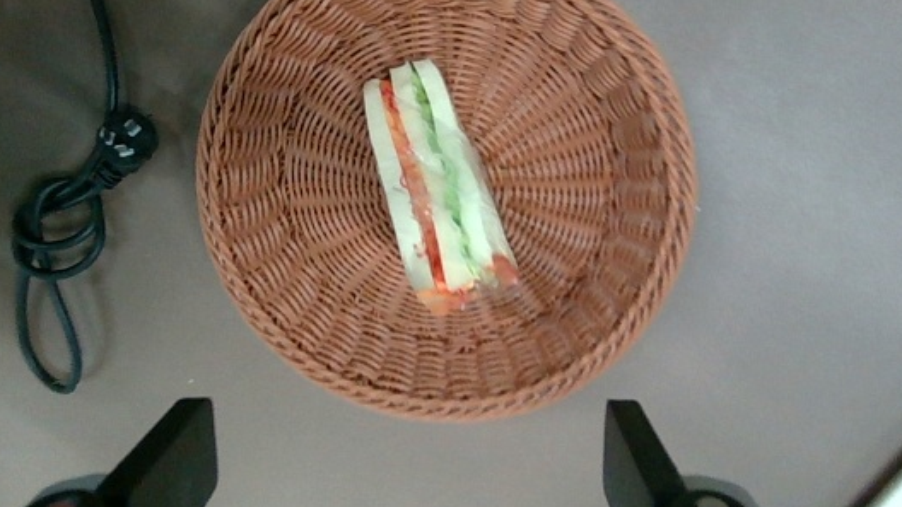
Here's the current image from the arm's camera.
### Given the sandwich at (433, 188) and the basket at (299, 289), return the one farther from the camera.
the basket

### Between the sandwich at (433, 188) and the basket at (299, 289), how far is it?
5.7in

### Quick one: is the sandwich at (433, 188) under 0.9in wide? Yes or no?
no

